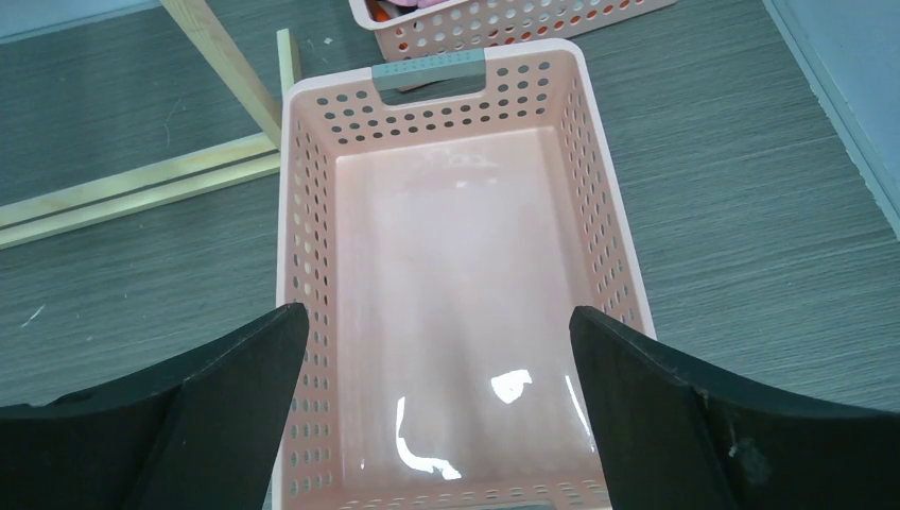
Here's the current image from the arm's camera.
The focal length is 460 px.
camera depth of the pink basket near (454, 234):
0.36 metres
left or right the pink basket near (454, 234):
right
